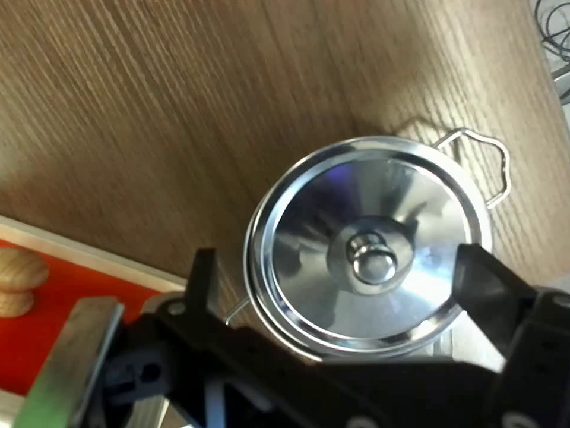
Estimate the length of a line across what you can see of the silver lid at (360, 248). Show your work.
Actual size ≈ 10.7 cm
Endpoints: (243, 251), (492, 245)
Apparent size = √((492 − 243)² + (251 − 245)²) = 249 px
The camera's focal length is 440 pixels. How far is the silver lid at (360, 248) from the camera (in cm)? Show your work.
Distance from the camera = focal length × actual size ÷ apparent size = 440 × 10.7 ÷ 249 = 18.9 cm
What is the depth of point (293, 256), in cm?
19.2
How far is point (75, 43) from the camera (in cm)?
19.9
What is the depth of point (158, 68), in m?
0.200
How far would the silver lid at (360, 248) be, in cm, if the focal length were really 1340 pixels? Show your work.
Distance from the camera = focal length × actual size ÷ apparent size = 1340 × 10.7 ÷ 249 = 57.6 cm
